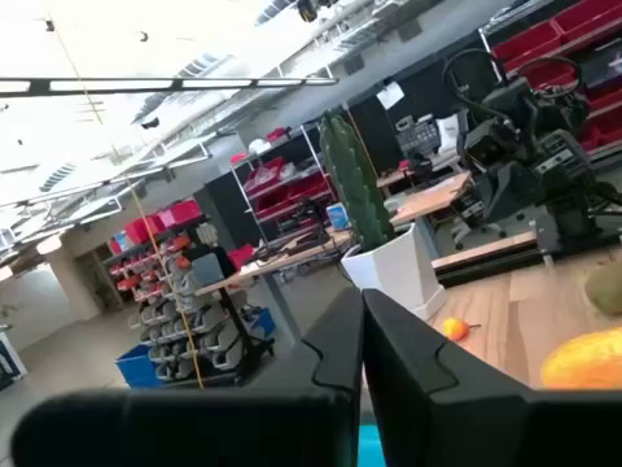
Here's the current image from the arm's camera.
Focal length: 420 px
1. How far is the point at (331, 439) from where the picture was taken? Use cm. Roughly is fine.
4 cm from the camera.
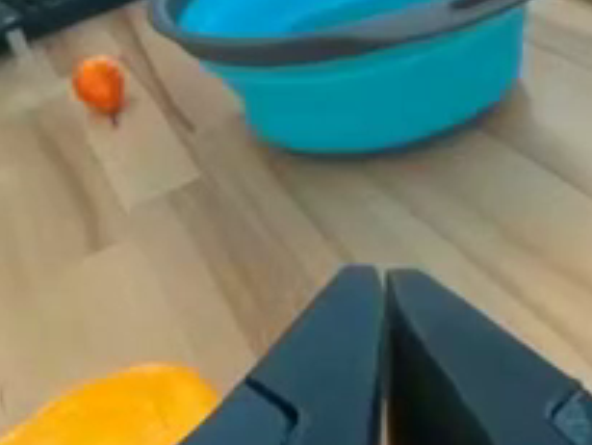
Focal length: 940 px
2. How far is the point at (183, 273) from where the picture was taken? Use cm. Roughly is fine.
40 cm from the camera.
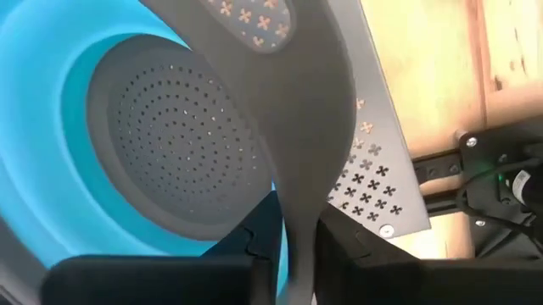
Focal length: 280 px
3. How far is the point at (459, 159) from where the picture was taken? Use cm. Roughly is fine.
30 cm from the camera.
